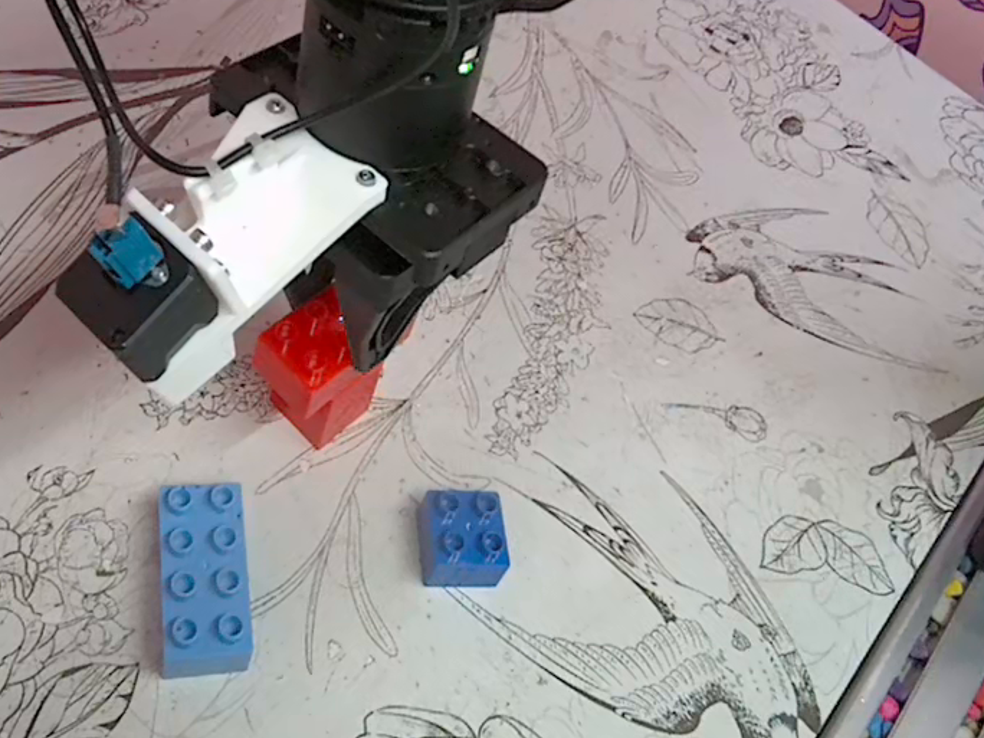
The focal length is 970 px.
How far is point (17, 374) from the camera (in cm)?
40.8
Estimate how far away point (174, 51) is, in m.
0.544
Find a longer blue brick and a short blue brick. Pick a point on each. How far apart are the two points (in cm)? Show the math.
Longer blue brick: at (207, 580), depth ≈ 35.6 cm
Short blue brick: at (465, 535), depth ≈ 38.6 cm
Difference across the image ≈ 9.7 cm
Depth difference = 38.6 - 35.6 = 3.0 cm
Total distance = sqrt(difference across the image^2 + depth difference^2) = sqrt(9.7^2 + 3.0^2) = 10.2 cm
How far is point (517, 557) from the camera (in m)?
0.411
